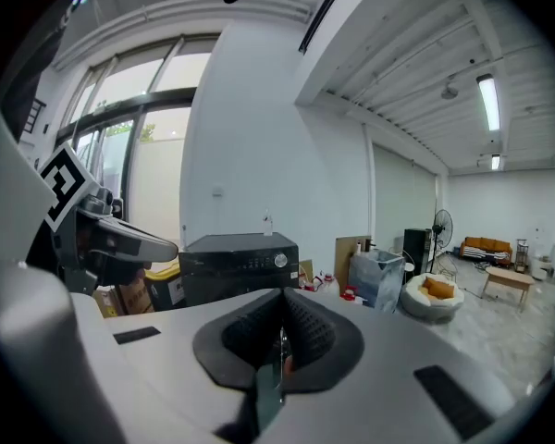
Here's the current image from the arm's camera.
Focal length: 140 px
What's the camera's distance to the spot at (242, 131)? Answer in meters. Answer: 1.329 m
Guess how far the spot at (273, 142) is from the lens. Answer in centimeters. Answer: 141.1 cm
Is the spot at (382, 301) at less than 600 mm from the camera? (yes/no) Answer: no
